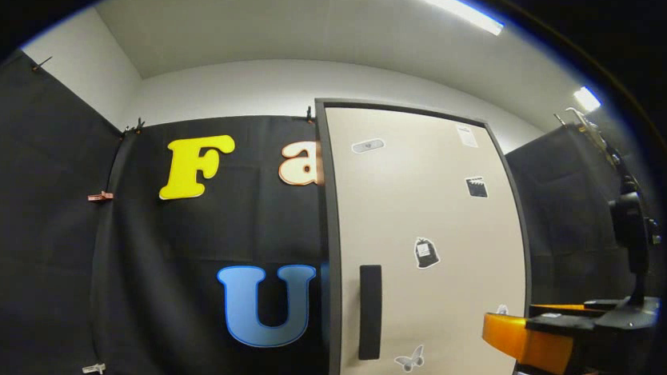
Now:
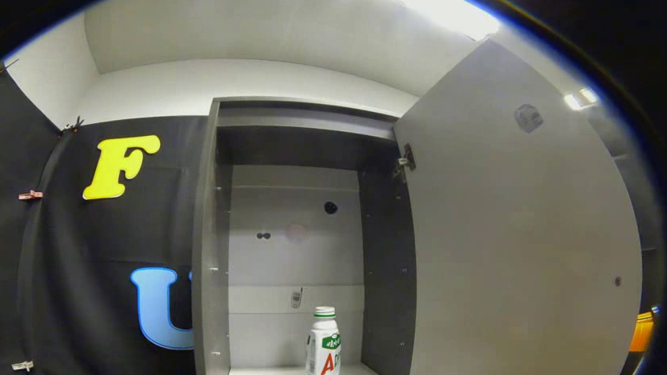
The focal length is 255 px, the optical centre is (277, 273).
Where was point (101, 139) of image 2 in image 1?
[171, 140]
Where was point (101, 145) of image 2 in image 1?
[171, 145]
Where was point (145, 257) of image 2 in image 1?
[231, 255]
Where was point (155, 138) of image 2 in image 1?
[228, 138]
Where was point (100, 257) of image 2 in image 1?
[183, 256]
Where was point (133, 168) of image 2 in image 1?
[210, 167]
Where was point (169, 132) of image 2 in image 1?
[241, 132]
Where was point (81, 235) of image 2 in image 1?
[161, 235]
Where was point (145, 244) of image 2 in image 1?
[230, 242]
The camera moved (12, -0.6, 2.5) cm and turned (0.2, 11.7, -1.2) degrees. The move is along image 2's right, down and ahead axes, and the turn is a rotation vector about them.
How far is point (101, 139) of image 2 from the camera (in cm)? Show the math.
Match in image 1: (171, 140)
Lens distortion: too large to triangulate
Depth ≈ 68.3 cm
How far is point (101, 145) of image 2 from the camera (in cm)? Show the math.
Match in image 1: (171, 145)
Lens distortion: too large to triangulate
Depth ≈ 68.2 cm
